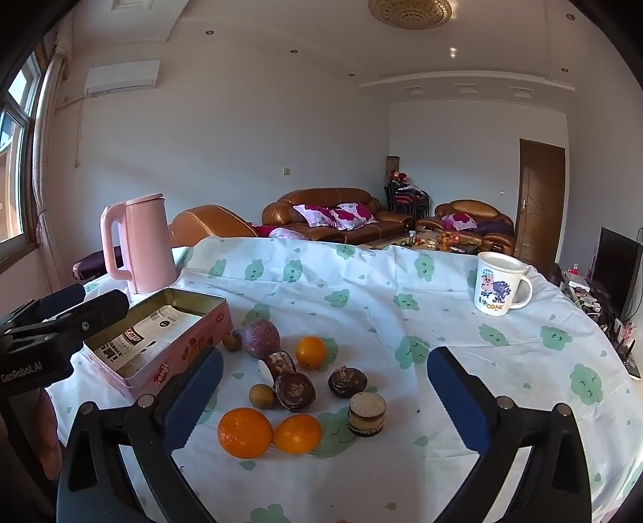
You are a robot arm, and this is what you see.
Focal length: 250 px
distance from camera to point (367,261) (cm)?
51.0 cm.
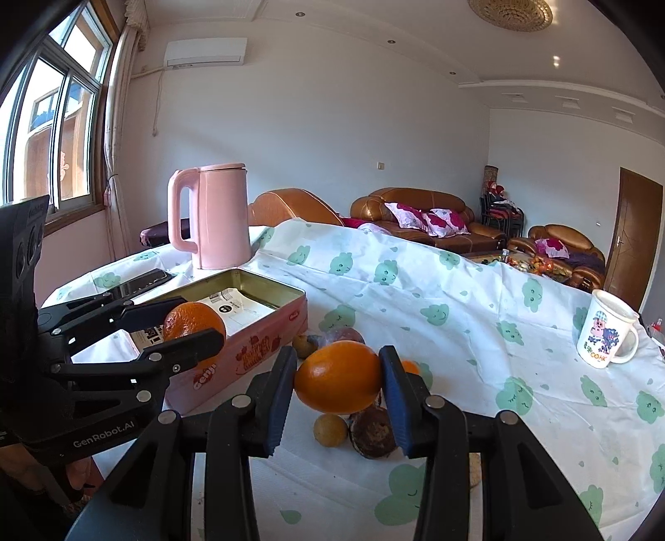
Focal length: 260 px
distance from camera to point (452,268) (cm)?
42.1 cm.
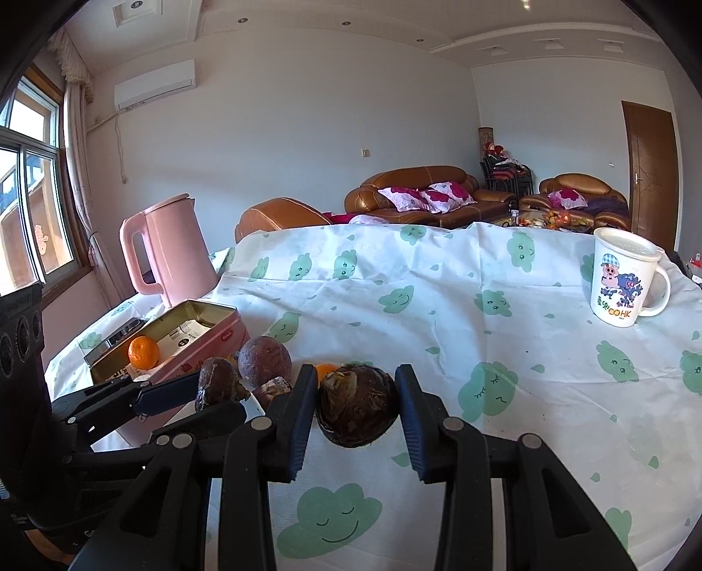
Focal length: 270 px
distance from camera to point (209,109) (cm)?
172.6 cm.
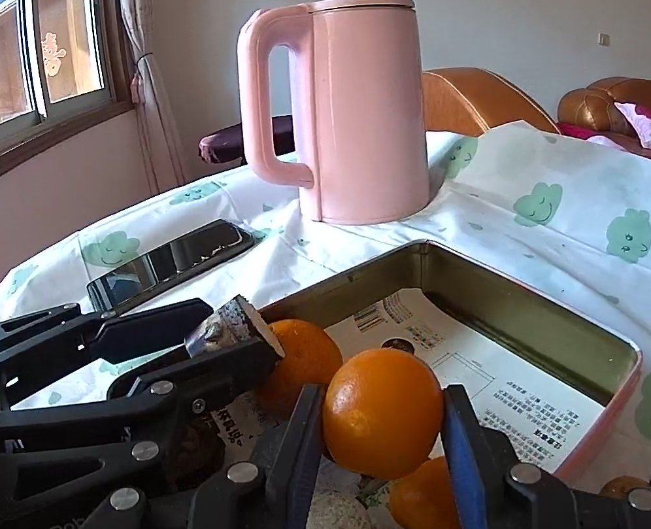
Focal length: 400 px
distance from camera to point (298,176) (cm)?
36.2 cm.
